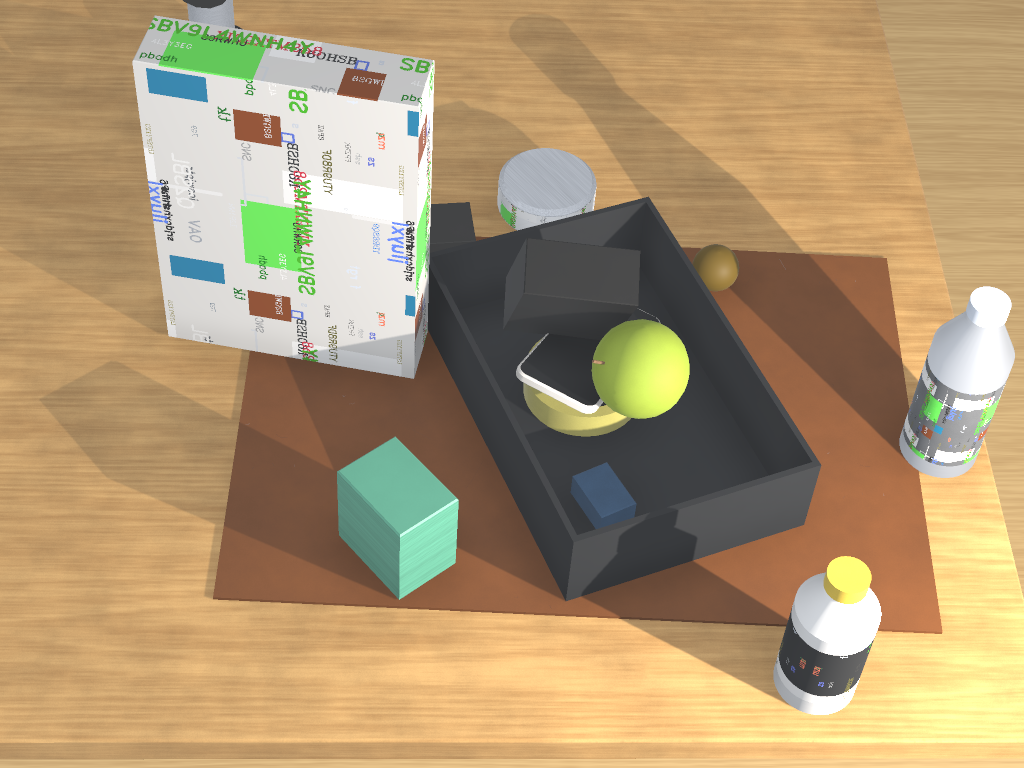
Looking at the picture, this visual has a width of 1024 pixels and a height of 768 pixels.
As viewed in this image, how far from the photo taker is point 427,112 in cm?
133.4

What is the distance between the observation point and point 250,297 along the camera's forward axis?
147.2 cm

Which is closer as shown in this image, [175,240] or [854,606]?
[854,606]

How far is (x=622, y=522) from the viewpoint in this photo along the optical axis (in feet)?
4.39

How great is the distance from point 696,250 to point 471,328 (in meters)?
0.22

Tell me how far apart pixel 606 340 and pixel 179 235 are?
33.6 centimetres

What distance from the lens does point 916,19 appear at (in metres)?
2.88

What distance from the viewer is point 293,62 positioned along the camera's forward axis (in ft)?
4.31

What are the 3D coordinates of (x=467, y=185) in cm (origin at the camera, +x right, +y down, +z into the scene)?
(-4.0, -17.6, 166.4)

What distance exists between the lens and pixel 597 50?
1.79 meters

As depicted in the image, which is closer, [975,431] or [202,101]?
[202,101]

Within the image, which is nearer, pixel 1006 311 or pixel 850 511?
pixel 1006 311

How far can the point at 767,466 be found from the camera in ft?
4.79

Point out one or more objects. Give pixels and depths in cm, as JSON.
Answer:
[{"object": "bottle", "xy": [828, 638], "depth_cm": 126.2}, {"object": "box", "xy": [570, 288], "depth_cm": 140.1}]

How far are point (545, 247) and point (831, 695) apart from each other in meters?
0.39

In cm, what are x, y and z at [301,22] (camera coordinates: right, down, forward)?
(-20.2, -34.7, 179.7)

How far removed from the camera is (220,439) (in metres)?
1.47

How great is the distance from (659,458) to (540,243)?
19.9 cm
